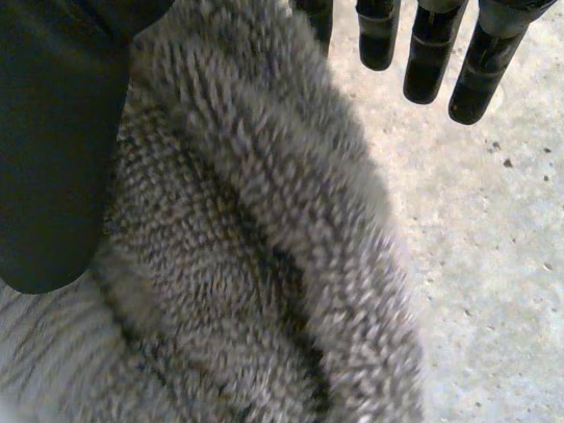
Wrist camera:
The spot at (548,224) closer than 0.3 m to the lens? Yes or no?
No.
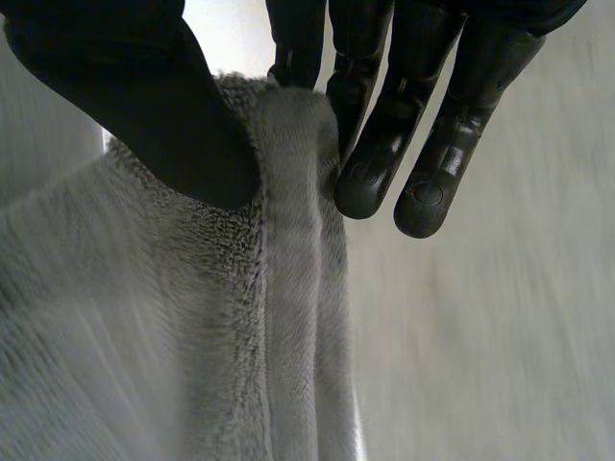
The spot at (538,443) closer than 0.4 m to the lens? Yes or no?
No.
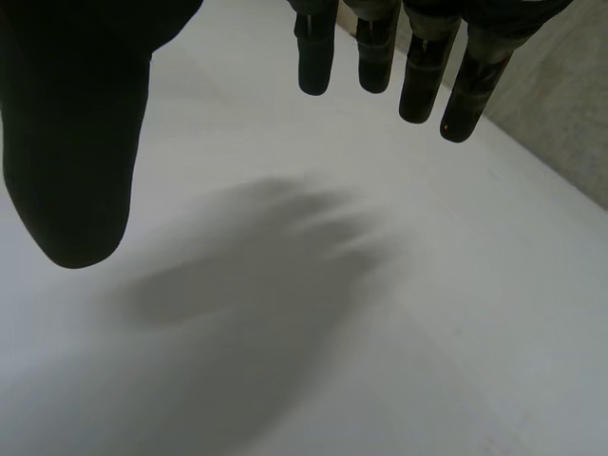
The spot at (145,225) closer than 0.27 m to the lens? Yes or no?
Yes.
